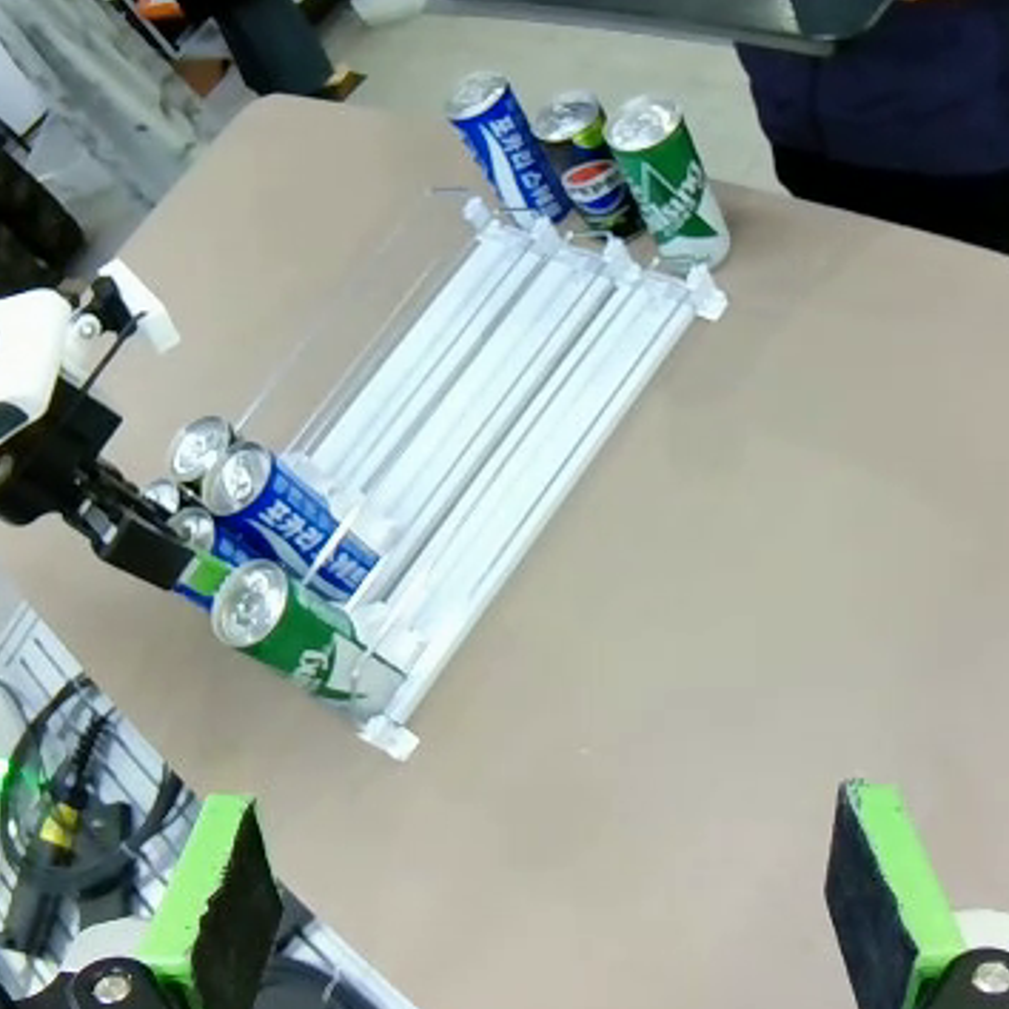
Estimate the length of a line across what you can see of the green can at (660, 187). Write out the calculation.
Physical size ≈ 4.8 cm
Edge pixels: (636, 198), (701, 170)
Size in the image = √((701 − 636)² + (198 − 170)²) = 71 px
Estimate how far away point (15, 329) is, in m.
0.439
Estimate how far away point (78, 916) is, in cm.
82.6
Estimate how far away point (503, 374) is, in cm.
75.1
